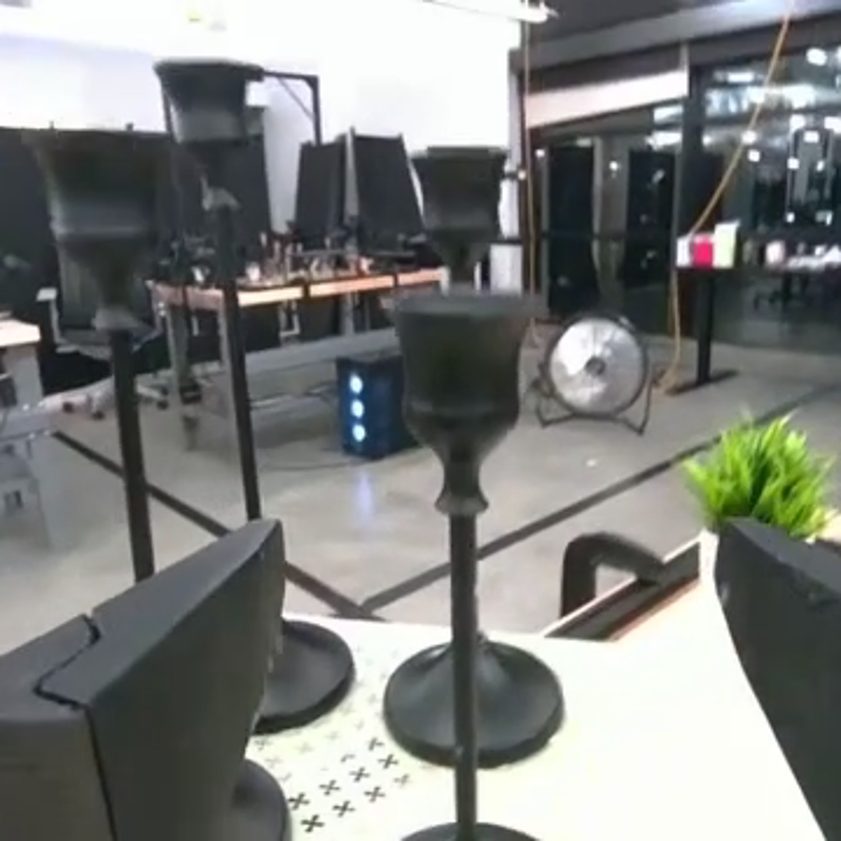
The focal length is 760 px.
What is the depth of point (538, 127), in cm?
546.0
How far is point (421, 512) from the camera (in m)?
2.979
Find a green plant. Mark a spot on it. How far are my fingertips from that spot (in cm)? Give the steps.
Where the fingertips would meet: at (507, 559), depth ≈ 11.0 cm
Green plant: at (755, 480), depth ≈ 60.2 cm
Ahead = object depth - fingertip depth = 60.2 - 11.0 = 49.2 cm
Right of the fingertips ≈ 24.4 cm
Down from the fingertips ≈ 2.3 cm
Straight-line distance = √(ahead² + right² + down²) = √(49.2² + 24.4² + 2.3²) = 55.0 cm
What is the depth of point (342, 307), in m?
3.858
